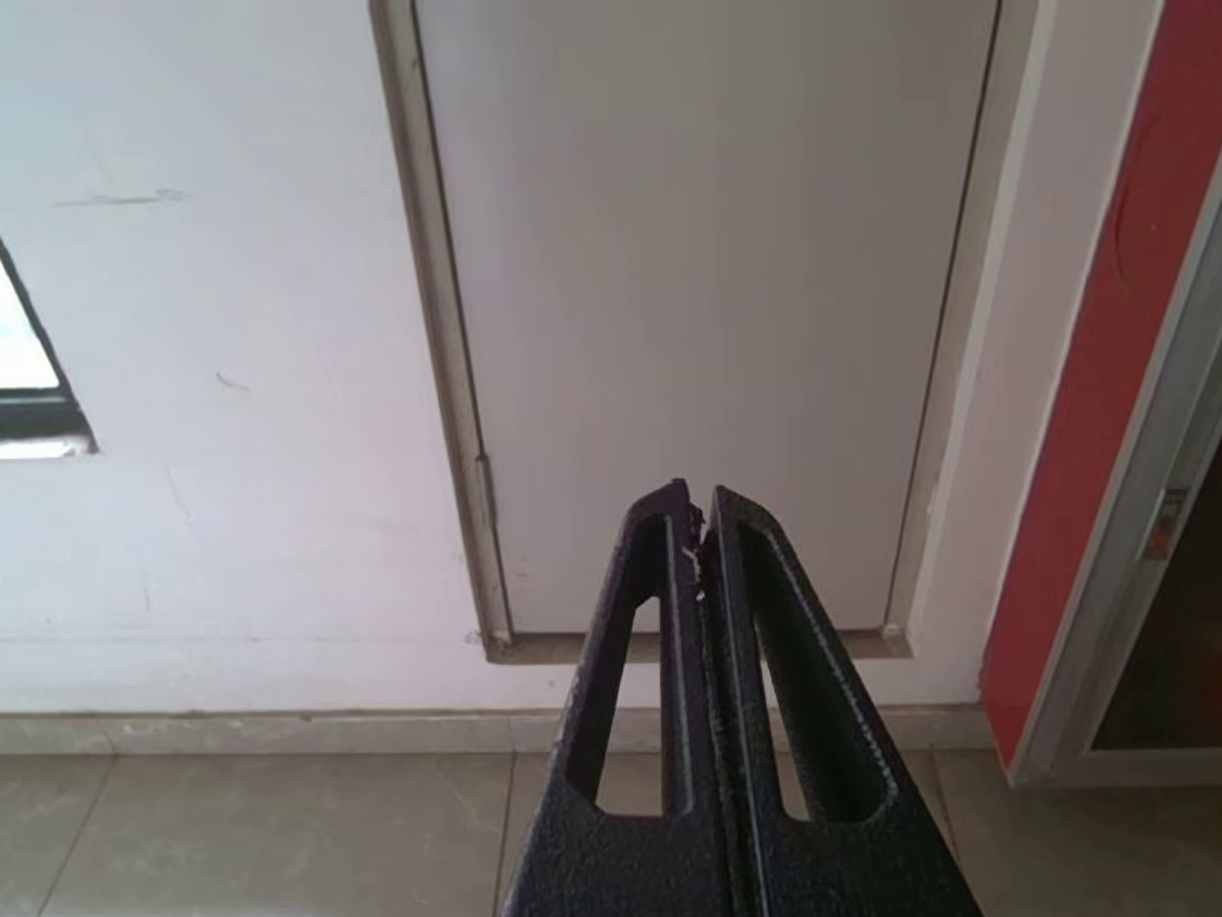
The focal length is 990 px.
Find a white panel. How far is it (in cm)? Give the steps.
Location: (701, 307)
Edge pixels: (462, 322), (938, 322)
Apparent size = 938 - 462 = 476 px
Real size: about 50.4 cm
Depth = focal length * real size / apparent size = 990 * 50.4 / 476 = 104.8 cm
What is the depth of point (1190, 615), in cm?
100.3
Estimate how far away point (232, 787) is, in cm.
141.9
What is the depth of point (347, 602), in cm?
128.3
